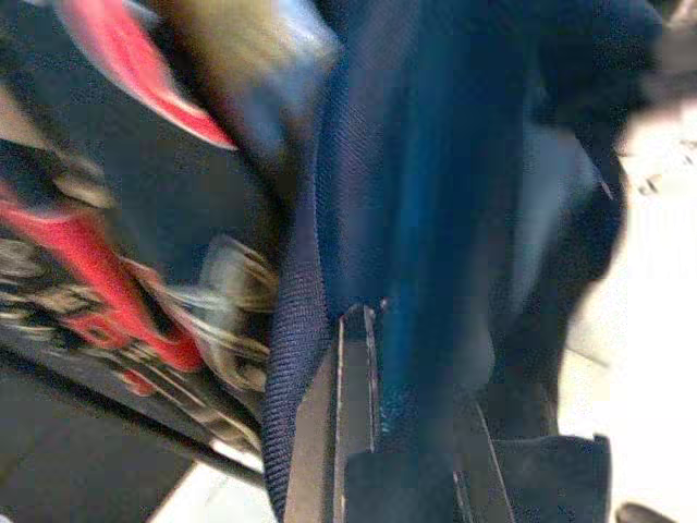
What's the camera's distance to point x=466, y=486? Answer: 68 millimetres.
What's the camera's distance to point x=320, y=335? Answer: 103 millimetres.
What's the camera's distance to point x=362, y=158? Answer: 110 millimetres.
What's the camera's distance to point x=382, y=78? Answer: 108 millimetres.
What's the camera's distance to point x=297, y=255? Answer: 105 millimetres.
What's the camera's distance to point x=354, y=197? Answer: 111 millimetres.
